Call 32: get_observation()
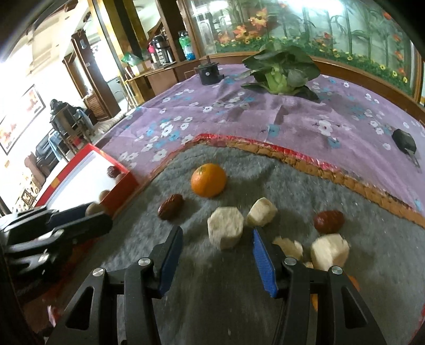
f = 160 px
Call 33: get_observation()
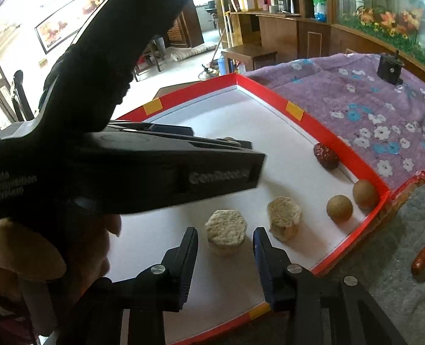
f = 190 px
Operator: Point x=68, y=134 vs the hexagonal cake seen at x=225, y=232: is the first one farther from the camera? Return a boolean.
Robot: False
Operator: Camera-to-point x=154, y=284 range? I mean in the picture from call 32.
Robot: Maybe 6.3 cm.
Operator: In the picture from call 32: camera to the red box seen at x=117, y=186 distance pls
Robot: It's 17.0 cm away.
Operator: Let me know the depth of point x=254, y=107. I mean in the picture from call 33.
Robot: Point x=254, y=107 sits about 23.5 cm away.
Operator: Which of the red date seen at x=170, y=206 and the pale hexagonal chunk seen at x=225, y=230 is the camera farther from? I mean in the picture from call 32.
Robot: That's the red date.
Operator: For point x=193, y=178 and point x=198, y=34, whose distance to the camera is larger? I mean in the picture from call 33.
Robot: Point x=198, y=34 is further.
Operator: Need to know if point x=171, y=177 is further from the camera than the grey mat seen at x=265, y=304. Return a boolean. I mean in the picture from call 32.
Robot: True
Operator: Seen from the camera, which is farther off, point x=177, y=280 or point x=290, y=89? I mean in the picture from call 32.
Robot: Probably point x=290, y=89.
